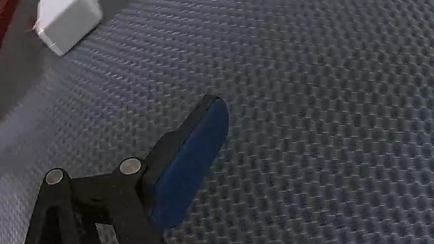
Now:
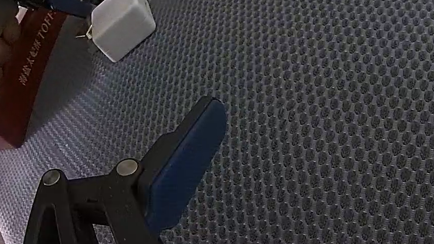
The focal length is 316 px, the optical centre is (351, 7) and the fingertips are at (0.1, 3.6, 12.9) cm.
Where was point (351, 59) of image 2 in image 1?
[339, 55]
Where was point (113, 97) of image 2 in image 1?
[61, 94]
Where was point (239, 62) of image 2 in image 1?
[204, 57]
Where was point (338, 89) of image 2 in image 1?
[327, 87]
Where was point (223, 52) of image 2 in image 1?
[182, 46]
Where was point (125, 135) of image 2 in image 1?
[75, 136]
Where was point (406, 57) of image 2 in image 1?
[396, 52]
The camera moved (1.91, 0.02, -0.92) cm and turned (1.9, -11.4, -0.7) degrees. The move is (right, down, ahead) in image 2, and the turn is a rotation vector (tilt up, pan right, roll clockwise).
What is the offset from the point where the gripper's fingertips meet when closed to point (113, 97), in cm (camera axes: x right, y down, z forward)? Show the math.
Match in image 1: (61, 94)
Lens distortion: too large to triangulate
Depth by eye ≈ 17.4 cm
Right of the camera ≈ -17.3 cm
Down from the camera ≈ 6.5 cm
From the fingertips = (right, down, depth) - fingertips = (-17.3, 6.5, 17.4) - (0.1, 3.6, 12.9) = (-17.4, 2.9, 4.5) cm
Between the fingers? no
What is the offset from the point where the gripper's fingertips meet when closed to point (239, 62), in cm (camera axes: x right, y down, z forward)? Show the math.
Match in image 1: (204, 57)
Lens distortion: too large to triangulate
Depth by eye ≈ 17.7 cm
Right of the camera ≈ -6.7 cm
Down from the camera ≈ 3.3 cm
From the fingertips = (right, down, depth) - fingertips = (-6.7, 3.3, 17.7) - (0.1, 3.6, 12.9) = (-6.8, -0.3, 4.8) cm
Between the fingers? no
